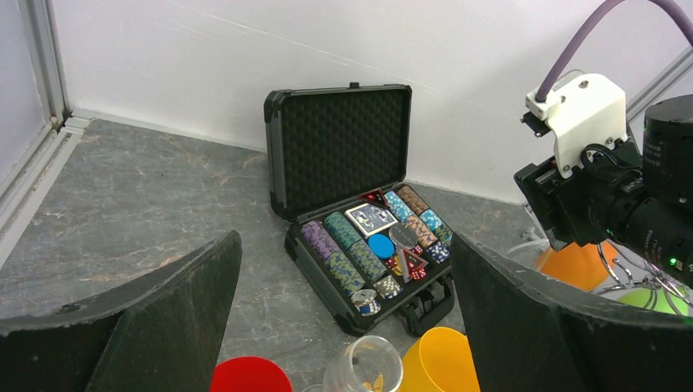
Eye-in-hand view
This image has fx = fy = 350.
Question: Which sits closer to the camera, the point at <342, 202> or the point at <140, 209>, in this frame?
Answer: The point at <140, 209>.

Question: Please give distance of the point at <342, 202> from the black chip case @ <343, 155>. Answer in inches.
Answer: Around 3.5 inches.

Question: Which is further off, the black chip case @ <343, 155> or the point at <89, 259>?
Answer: The black chip case @ <343, 155>.

